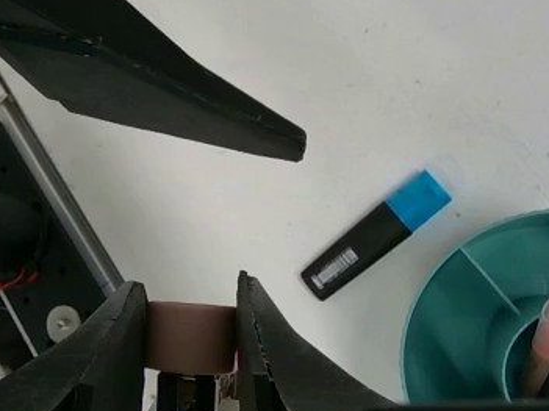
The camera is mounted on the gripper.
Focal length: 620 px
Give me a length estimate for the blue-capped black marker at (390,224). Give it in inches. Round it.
4
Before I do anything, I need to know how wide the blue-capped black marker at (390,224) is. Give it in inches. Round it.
1
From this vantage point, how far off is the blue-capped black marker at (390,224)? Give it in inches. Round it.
15
